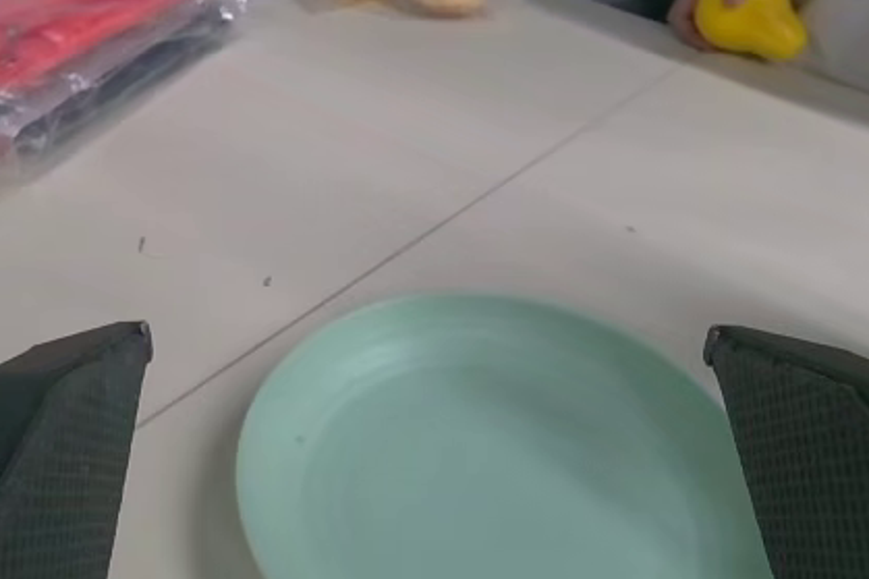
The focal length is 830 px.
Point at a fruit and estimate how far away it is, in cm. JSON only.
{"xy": [749, 13], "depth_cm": 65.7}
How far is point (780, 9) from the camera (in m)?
0.655
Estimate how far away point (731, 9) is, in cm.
65.8
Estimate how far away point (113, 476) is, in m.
0.090
